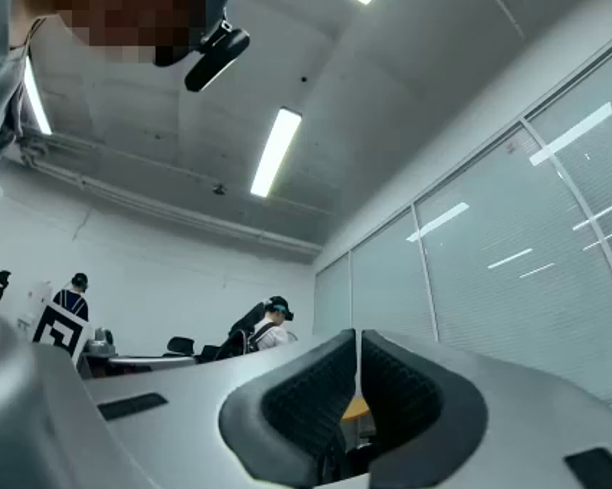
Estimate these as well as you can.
(1) Can you tell me which is farther away, the spot at pixel 193,230 or the spot at pixel 352,414? Reply in plain English.
Solution: The spot at pixel 193,230 is deeper.
(2) Tell me how far into the scene the spot at pixel 465,332 sits, measured from the camera. In feet, please. Reply in plain English.
Solution: 3.8 ft, roughly.
(3) distance from camera to the spot at pixel 183,259, in feet? Reply in plain English.
Solution: 11.5 ft from the camera.
(4) Is the spot at pixel 334,190 further away from the camera than the spot at pixel 487,84? Yes or no?
Solution: Yes.
